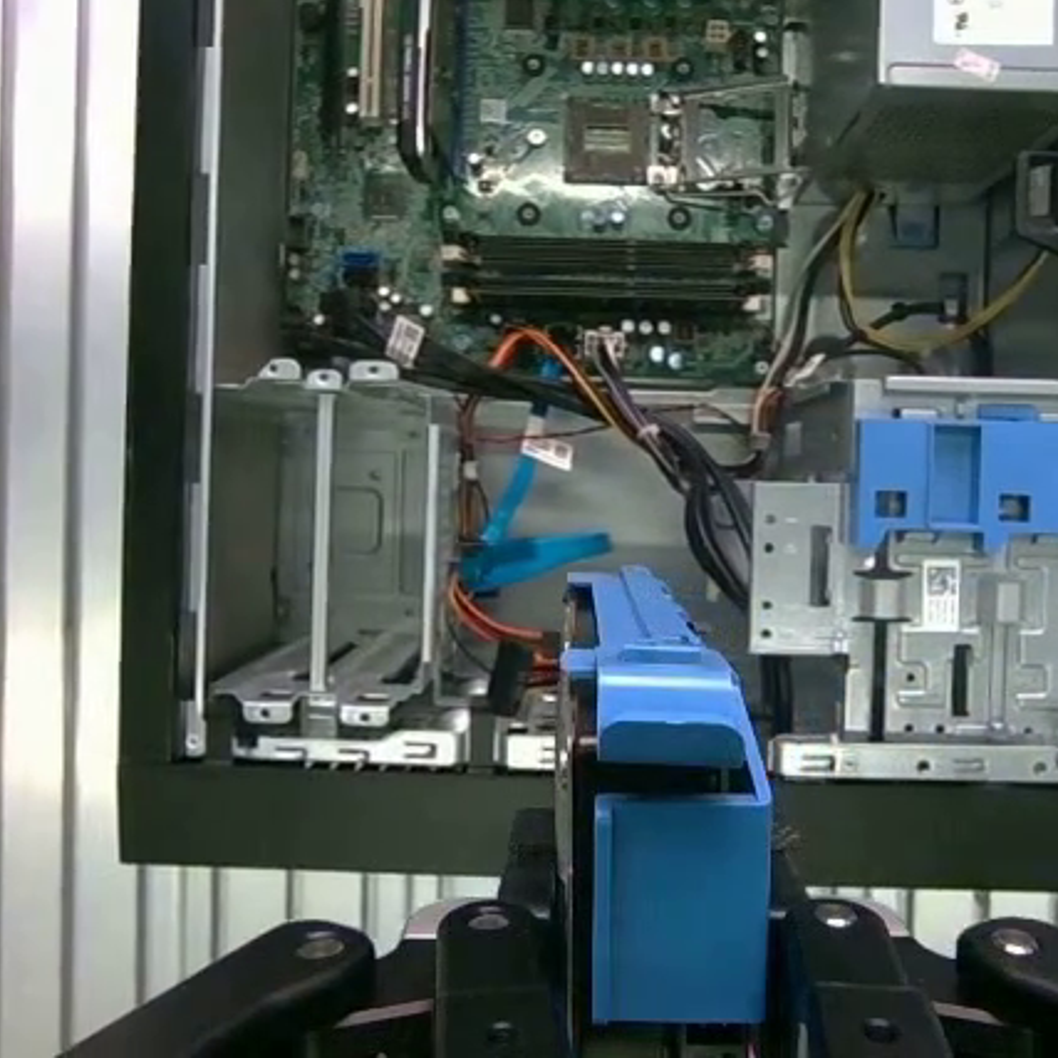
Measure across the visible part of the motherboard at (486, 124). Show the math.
True span ≈ 24.7 cm
Endpoints: (293, 115), (792, 140)
Span in pixels = √((792 − 293)² + (140 − 115)²) = 500 px
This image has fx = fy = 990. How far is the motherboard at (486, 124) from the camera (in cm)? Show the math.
Distance = focal length × true span ÷ span in pixels = 990 × 24.7 ÷ 500 = 48.9 cm
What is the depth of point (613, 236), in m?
0.489
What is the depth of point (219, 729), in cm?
34.0
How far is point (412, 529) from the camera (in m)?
0.504
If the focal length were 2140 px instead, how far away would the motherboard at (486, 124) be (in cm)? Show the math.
Distance = focal length × true span ÷ span in pixels = 2140 × 24.7 ÷ 500 = 105.7 cm
